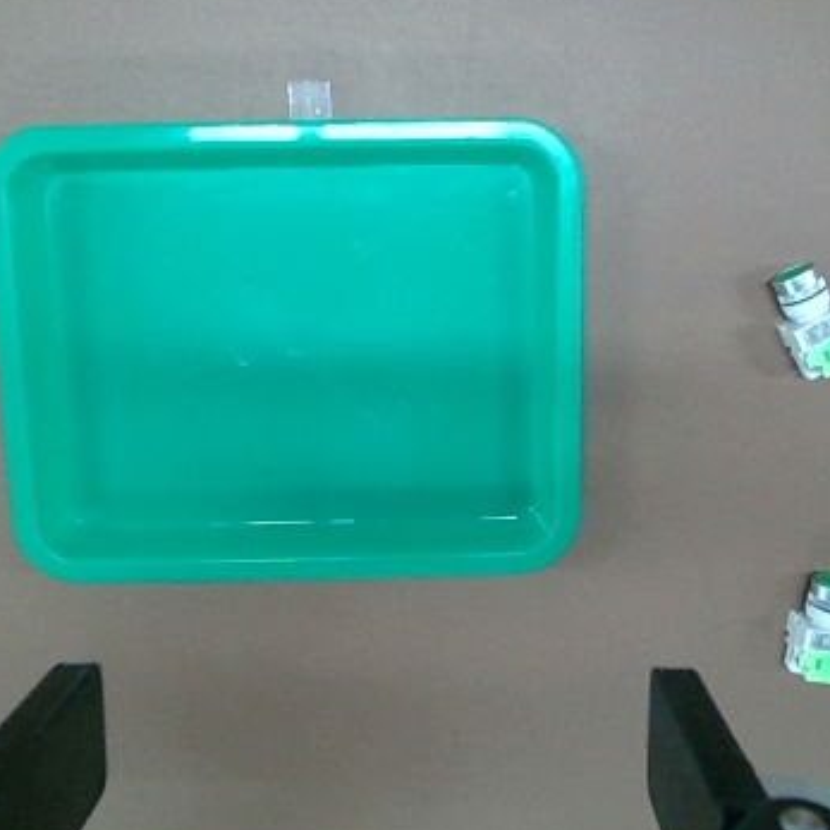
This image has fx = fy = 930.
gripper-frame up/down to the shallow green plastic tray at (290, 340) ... Up by 2.6 cm.
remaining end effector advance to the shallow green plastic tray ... 39.5 cm.
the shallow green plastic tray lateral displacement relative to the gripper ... Left by 7.8 cm.
